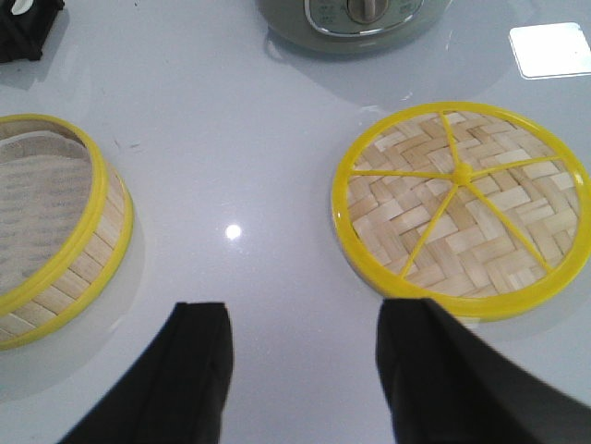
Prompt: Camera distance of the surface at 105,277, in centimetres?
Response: roughly 41.6 centimetres

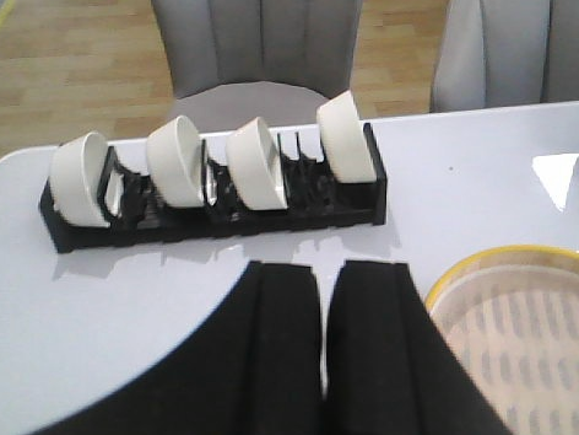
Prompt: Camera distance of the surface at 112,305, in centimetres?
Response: roughly 68.9 centimetres

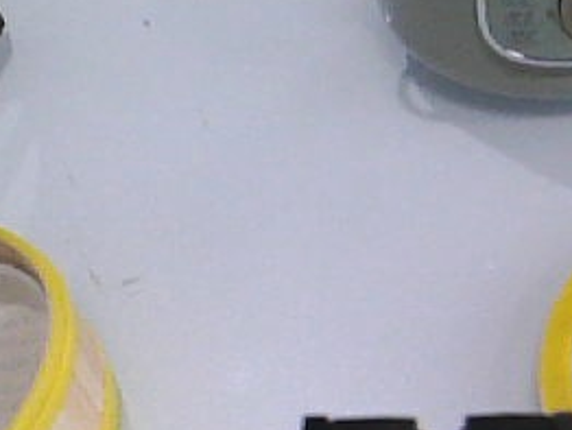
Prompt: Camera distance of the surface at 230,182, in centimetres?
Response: roughly 63.7 centimetres

